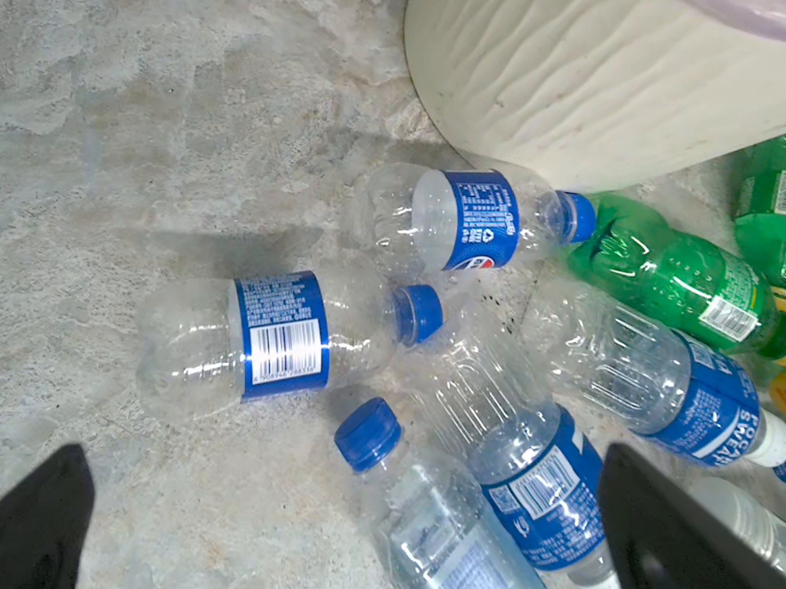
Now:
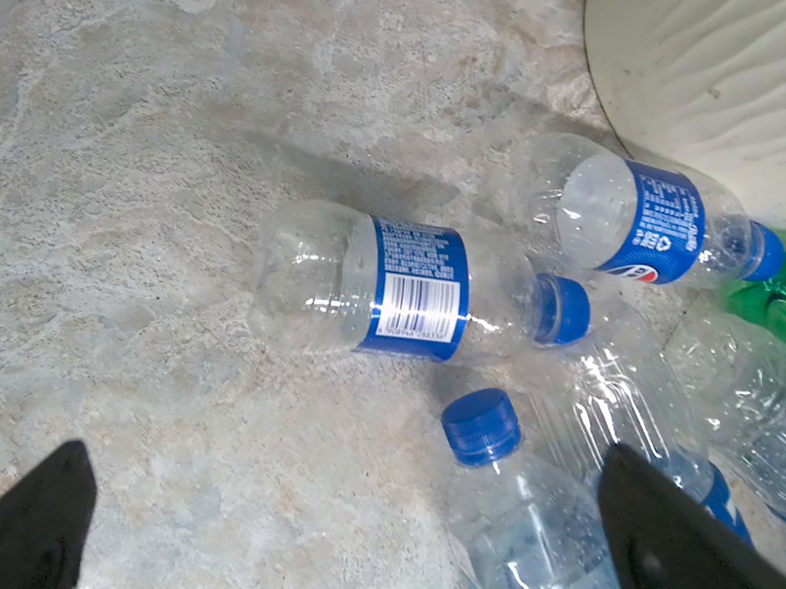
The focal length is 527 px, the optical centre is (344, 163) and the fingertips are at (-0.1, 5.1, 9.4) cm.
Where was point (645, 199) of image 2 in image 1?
[463, 203]
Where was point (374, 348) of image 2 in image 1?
[261, 394]
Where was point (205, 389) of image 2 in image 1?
[118, 476]
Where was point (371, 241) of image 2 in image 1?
[235, 304]
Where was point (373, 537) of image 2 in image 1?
[300, 561]
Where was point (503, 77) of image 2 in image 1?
[344, 120]
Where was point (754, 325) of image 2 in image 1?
[578, 281]
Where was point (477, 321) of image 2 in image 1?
[339, 345]
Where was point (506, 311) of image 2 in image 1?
[369, 329]
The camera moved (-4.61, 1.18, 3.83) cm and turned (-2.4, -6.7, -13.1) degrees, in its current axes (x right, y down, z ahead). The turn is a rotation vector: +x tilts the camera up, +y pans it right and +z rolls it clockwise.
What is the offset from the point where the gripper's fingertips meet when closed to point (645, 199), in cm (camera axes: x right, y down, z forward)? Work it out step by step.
Match in image 1: (463, 203)
Lens distortion: small
Without the rotation = (463, 203) rotated by (2.4, 6.7, 13.1) degrees = (519, 216)
Disparity in x = 519 − 645 = -126 px
Pixels from centre = 519 − 344 = 175 px
Depth = (focal length × move right − pixels from centre × move ahead) / disparity = (527 × (-4.61) − 175 × 3.83) / (-126) = (-2429.47 − 670.25) / (-126) = -3099.72 / (-126) = 24.6 cm
Right of the camera = (x − centre x) × depth / focal length = (645 − 344) × 24.6 / 527 = 14.1 cm
Down from the camera = (y − centre y) × depth / focal length = (199 − 163) × 24.6 / 527 = 1.7 cm
From the fingertips = (right, down, depth) − fingertips = (14.1, 1.7, 24.6) − (-0.1, 5.1, 9.4) = (14.2, -3.4, 15.2) cm
Between the fingers? no
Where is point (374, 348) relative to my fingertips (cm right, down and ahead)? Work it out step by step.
Match in image 1: (261, 394)
Lens distortion: small
Without the rotation = (261, 394) rotated by (2.4, 6.7, 13.1) degrees = (278, 348)
Disparity in x = 278 − 374 = -96 px
Pixels from centre = 278 − 344 = -66 px
Depth = (focal length × move right − pixels from centre × move ahead) / disparity = (527 × (-4.61) − (-66) × 3.83) / (-96) = (-2429.47 − (-252.78)) / (-96) = -2176.69 / (-96) = 22.7 cm
Right of the camera ≈ 1.3 cm
Down from the camera ≈ 7.4 cm
From the fingertips = (right, down, depth) − fingertips = (1.3, 7.4, 22.7) − (-0.1, 5.1, 9.4) = (1.4, 2.3, 13.3) cm
Between the fingers? no
